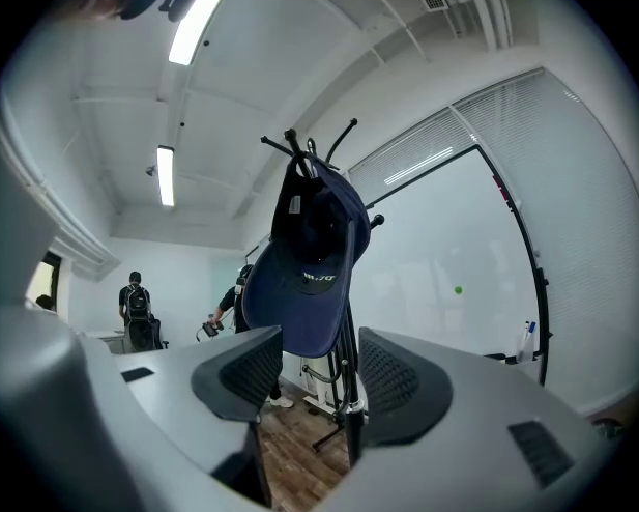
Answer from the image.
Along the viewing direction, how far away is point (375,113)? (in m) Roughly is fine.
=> ~1.3 m
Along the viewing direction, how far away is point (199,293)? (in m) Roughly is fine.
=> ~2.8 m
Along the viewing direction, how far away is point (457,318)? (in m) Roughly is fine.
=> ~0.5 m
